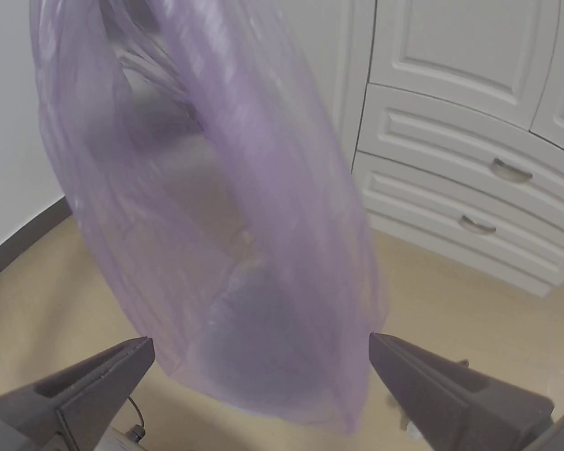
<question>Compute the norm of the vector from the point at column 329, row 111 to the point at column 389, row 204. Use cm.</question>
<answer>32.3cm</answer>
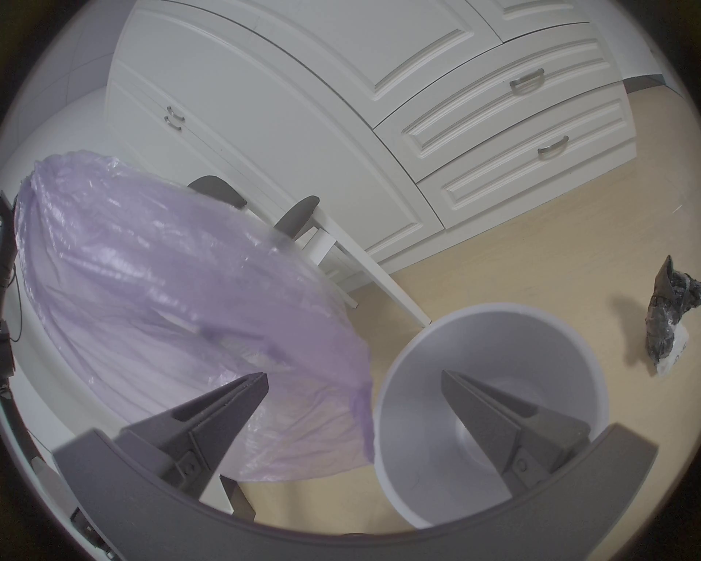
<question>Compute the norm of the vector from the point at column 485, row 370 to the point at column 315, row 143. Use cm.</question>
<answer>64.3cm</answer>
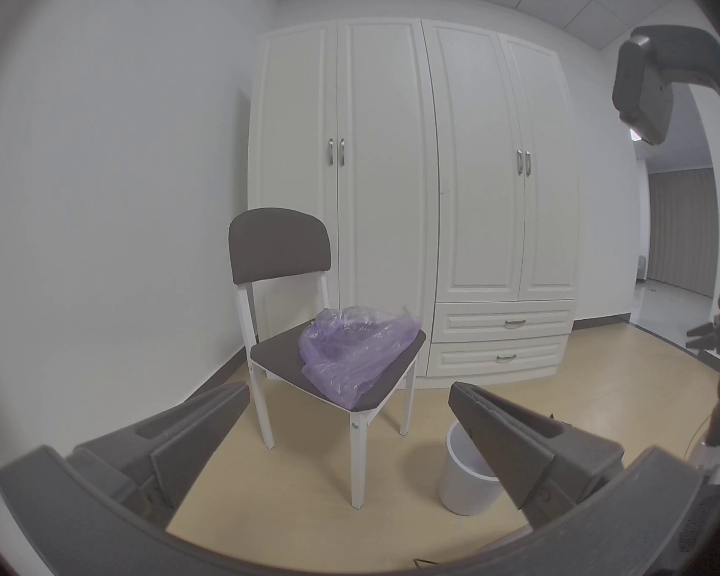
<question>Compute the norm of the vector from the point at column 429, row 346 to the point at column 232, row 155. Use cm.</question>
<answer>139.2cm</answer>
